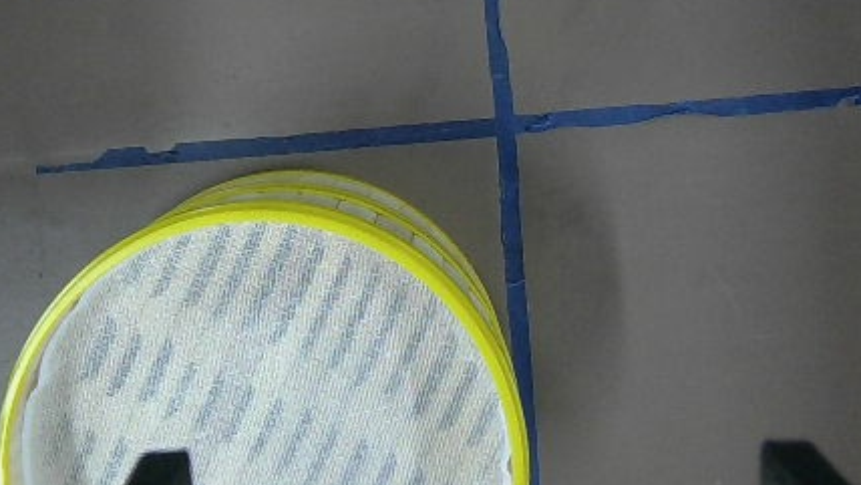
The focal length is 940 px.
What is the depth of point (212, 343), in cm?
41.3
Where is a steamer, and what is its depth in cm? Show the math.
Position in the image: (266, 443)
Opposite edges: (7, 391), (515, 391)
Span in the image = 515 - 7 = 508 px
Real span ≈ 21.3 cm
Depth = focal length * real span / span in the image = 940 * 21.3 / 508 = 39.4 cm
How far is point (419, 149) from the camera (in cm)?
49.2
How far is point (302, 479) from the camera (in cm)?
41.8
